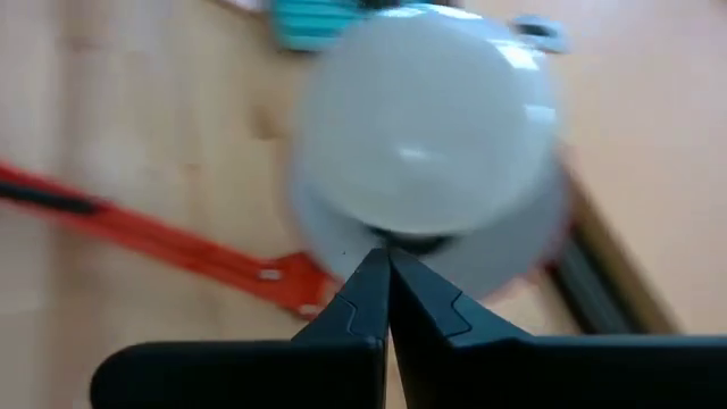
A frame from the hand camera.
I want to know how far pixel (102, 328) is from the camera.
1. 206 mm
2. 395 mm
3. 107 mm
1. 206 mm
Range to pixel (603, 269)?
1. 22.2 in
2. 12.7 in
2. 12.7 in
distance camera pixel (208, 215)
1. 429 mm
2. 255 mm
2. 255 mm
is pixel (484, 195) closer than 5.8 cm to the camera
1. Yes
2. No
2. No
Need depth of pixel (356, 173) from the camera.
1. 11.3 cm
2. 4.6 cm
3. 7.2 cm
1. 11.3 cm
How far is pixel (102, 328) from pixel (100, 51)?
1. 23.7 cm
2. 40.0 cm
1. 23.7 cm
